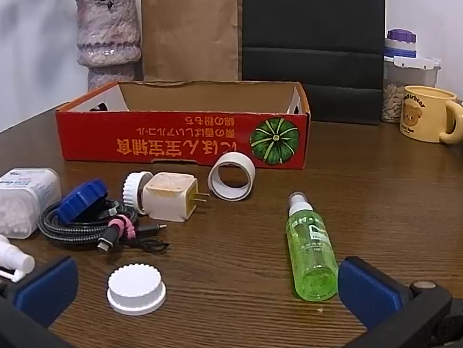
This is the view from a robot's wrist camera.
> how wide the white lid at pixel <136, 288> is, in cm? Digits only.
4.1
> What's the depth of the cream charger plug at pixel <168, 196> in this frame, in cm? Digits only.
36.6
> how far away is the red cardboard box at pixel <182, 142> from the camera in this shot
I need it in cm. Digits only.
49.4
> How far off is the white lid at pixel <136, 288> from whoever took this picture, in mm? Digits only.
259
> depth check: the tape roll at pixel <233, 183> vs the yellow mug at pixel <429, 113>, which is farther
yellow mug
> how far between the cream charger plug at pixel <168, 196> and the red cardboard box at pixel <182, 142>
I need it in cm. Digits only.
14.0
